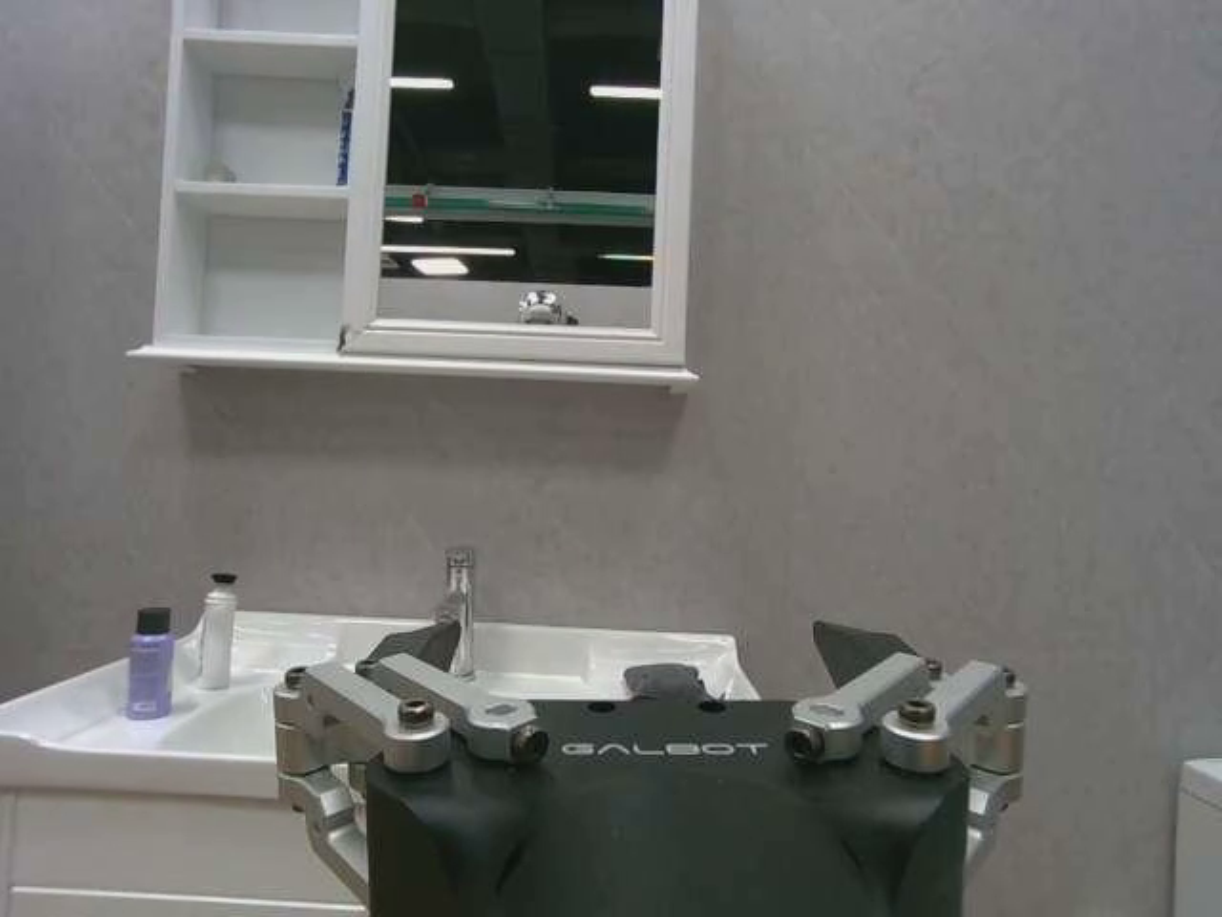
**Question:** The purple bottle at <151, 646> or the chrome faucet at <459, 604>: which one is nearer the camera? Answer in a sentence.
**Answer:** The purple bottle sits closer.

